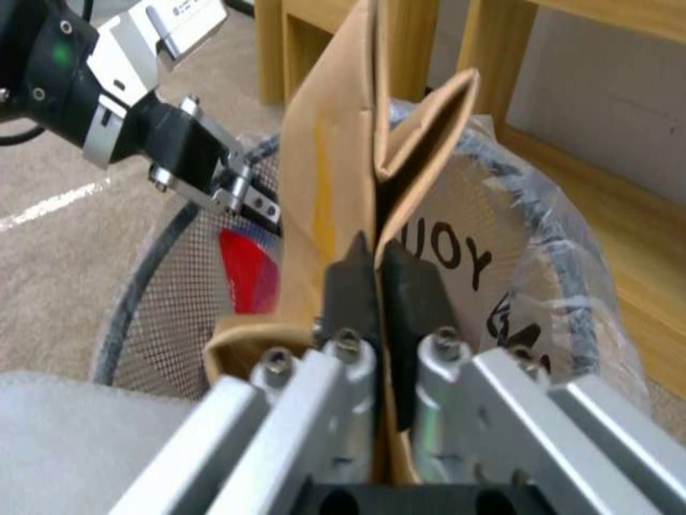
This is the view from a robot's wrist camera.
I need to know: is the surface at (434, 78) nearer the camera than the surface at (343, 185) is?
nope

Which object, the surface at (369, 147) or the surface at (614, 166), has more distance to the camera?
Farther: the surface at (614, 166)

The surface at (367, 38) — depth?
Roughly 12.9 cm.

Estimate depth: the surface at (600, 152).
Estimated at 94.4 cm.

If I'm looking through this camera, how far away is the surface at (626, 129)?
89.0 cm or so.

